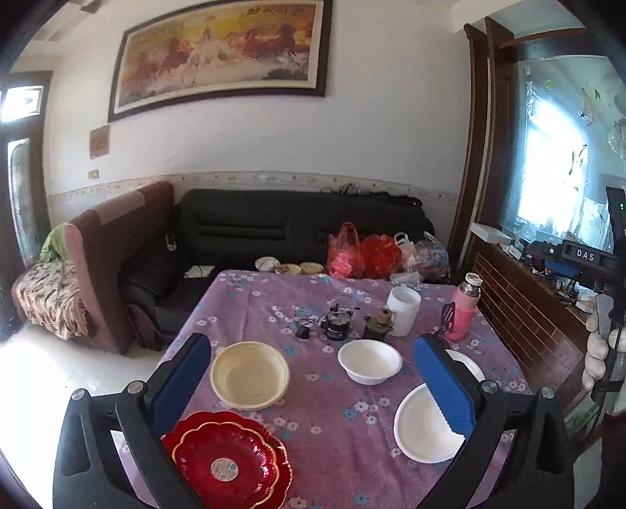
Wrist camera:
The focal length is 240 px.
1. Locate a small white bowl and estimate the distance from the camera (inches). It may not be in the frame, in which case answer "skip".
(370, 360), 19.0 in
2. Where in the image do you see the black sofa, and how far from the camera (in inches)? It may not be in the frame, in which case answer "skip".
(305, 227), 60.9 in
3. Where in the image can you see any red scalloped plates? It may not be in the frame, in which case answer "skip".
(229, 462)
